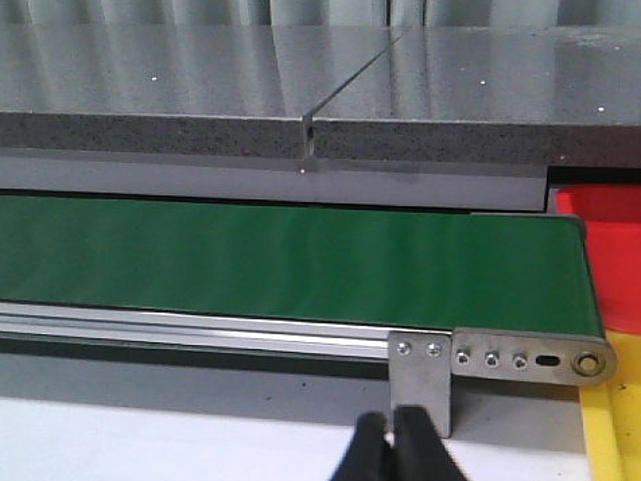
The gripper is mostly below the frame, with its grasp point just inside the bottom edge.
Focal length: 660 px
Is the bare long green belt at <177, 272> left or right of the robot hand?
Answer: left
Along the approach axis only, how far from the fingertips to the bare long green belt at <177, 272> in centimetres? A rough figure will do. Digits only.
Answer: 28
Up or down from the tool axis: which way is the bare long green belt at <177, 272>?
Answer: down
